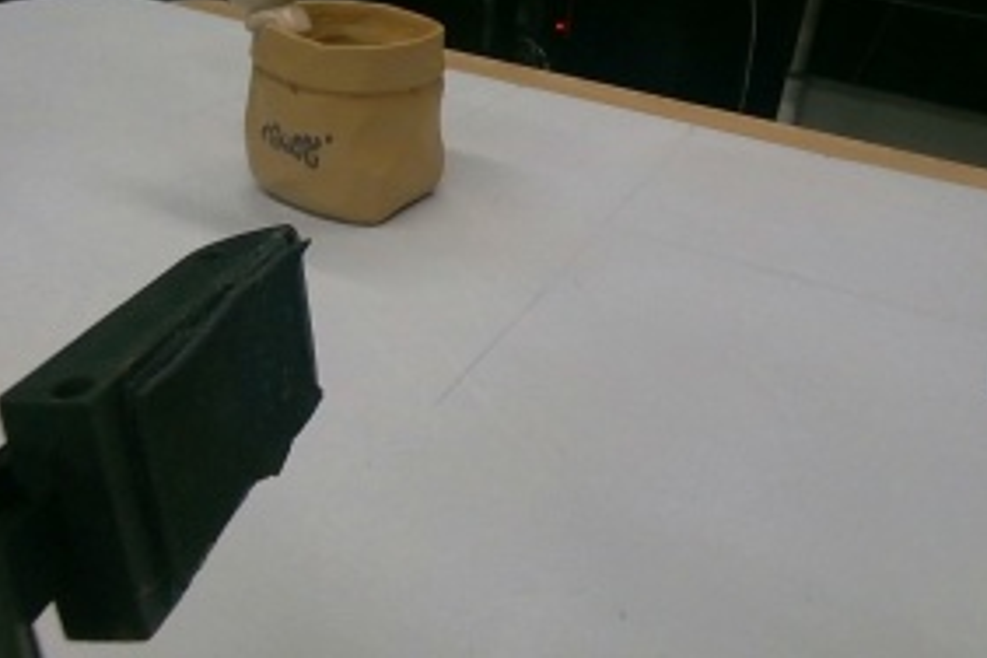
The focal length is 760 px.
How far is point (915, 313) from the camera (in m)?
0.301
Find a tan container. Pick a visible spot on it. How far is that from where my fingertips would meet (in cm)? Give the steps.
Where the fingertips would meet: at (650, 282), depth ≈ 11.2 cm
Tan container: at (348, 78), depth ≈ 29.0 cm
Ahead = object depth − fingertip depth = 29.0 − 11.2 = 17.8 cm
Right of the fingertips ≈ -10.1 cm
Down from the fingertips ≈ -6.7 cm
Straight-line distance = √(ahead² + right² + down²) = √(17.8² + (-10.1)² + (-6.7)²) = 21.5 cm
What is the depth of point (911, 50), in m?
1.676
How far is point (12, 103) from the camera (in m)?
0.397
